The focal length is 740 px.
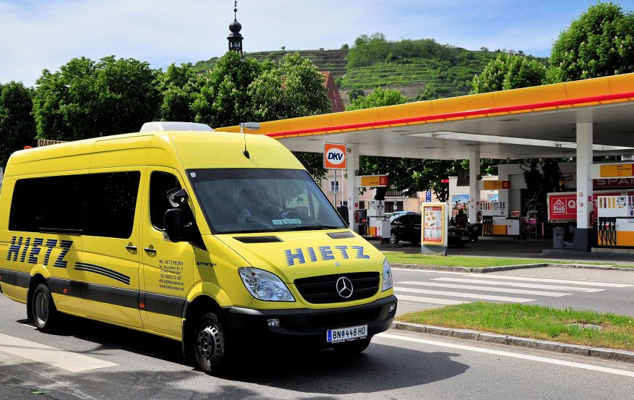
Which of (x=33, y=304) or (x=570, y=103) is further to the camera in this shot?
(x=570, y=103)

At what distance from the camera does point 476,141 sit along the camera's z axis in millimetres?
33629

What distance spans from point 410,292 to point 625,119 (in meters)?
15.3

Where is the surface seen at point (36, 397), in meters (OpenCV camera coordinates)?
(-2.41, 1.69, 6.34)

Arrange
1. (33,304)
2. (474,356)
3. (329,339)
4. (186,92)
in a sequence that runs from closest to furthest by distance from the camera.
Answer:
1. (329,339)
2. (474,356)
3. (33,304)
4. (186,92)

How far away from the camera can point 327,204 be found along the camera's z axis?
8.42 m

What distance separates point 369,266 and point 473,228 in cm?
2878

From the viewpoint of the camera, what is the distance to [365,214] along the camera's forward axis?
36.7 m

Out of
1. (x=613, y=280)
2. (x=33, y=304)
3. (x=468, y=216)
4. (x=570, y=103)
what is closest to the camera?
(x=33, y=304)

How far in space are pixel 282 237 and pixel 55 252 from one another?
4005mm

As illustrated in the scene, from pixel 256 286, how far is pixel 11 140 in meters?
72.6

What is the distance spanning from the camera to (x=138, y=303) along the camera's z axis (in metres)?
8.10

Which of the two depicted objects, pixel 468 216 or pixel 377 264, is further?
pixel 468 216

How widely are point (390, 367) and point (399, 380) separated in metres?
0.57

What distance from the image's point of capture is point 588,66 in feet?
141

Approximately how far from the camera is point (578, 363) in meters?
7.79

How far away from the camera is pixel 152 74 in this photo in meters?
56.6

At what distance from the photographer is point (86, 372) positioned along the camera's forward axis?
24.3 ft

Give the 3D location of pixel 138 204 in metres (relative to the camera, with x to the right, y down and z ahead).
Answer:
(-2.01, 0.05, 8.29)

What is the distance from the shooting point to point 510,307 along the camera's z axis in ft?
36.1

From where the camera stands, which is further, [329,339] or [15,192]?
[15,192]

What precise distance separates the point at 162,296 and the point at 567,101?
17528 millimetres

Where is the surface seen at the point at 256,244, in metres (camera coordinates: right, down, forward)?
(-0.58, 0.43, 7.08)
